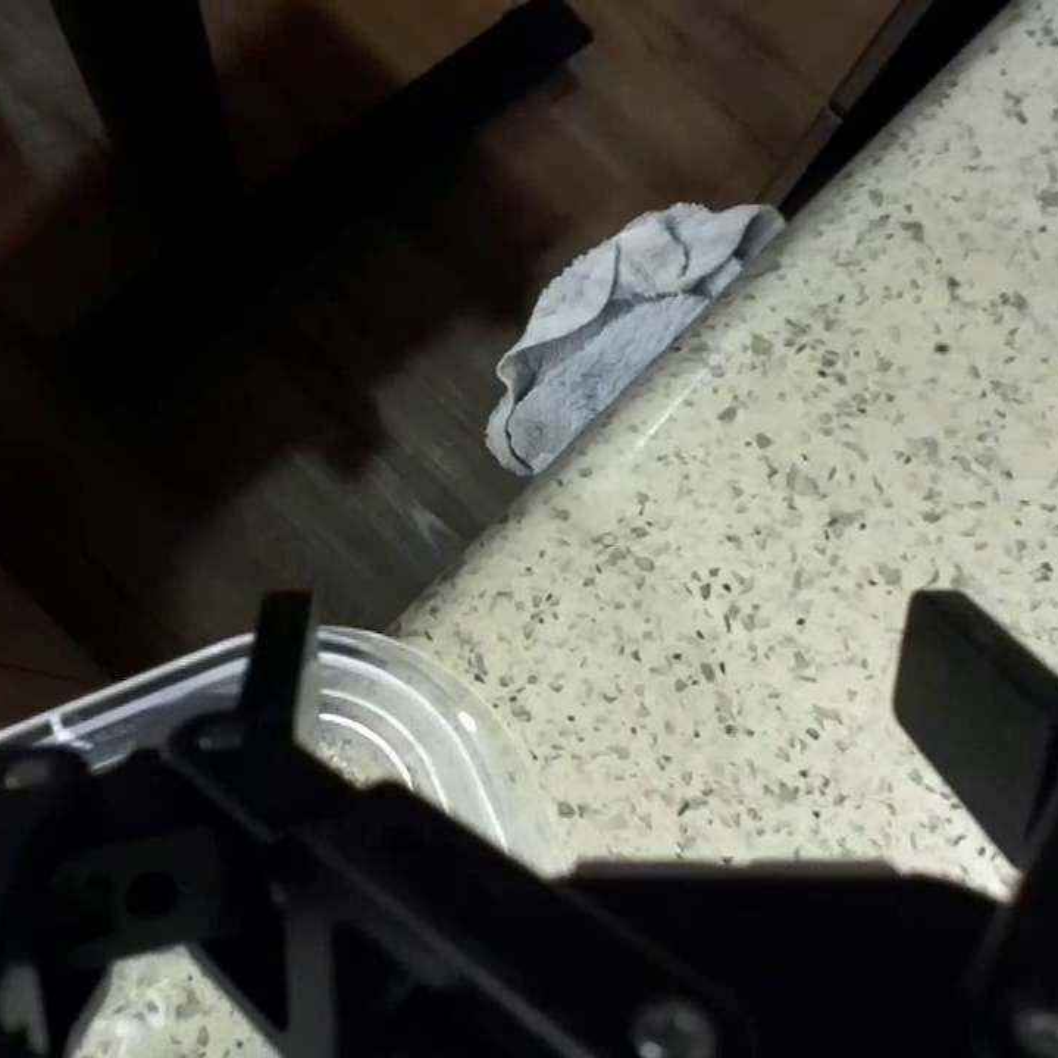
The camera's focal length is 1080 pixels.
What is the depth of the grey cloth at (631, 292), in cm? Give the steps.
Real size ~ 12.1 cm
Edge pixels: (487, 434), (714, 212)
Size in pixels = sqrt((714 - 487)**2 + (434 - 212)**2) = 318 px
Distance = focal length * real size / size in pixels = 1080 * 12.1 / 318 = 41.1 cm
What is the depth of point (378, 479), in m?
1.13
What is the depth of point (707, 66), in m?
1.24
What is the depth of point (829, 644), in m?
0.27
